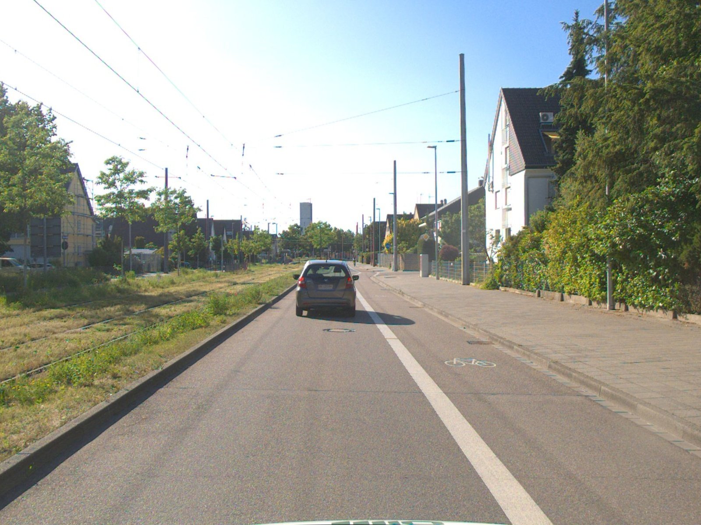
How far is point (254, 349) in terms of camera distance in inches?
475

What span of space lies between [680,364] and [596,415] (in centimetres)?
310

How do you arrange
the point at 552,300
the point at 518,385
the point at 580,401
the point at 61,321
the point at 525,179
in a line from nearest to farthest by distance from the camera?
1. the point at 580,401
2. the point at 518,385
3. the point at 61,321
4. the point at 552,300
5. the point at 525,179

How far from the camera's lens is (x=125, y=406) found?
7219 mm

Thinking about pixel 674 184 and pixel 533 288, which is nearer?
pixel 674 184

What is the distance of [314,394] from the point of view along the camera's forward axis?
804 cm

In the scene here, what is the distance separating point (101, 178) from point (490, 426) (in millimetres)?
32209

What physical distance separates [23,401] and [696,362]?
8473 millimetres

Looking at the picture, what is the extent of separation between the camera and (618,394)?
7.99 metres

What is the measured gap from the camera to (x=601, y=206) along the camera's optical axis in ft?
60.5

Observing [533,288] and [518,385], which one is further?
[533,288]

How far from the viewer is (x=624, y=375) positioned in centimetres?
896

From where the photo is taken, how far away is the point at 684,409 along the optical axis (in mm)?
6963

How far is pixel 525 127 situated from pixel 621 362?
4092cm

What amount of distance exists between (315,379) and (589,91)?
14.1 m

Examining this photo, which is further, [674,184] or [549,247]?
[549,247]

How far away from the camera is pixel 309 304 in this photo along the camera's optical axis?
18.6 metres

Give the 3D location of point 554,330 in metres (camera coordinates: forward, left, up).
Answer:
(14.29, -4.11, -1.31)

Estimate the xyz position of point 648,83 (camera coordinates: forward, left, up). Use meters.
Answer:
(12.58, -5.31, 3.05)

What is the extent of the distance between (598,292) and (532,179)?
27821 mm

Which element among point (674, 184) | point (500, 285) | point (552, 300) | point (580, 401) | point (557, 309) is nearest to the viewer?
point (580, 401)

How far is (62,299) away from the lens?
1001 inches

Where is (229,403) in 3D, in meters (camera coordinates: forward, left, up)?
(7.51, 1.29, -1.43)
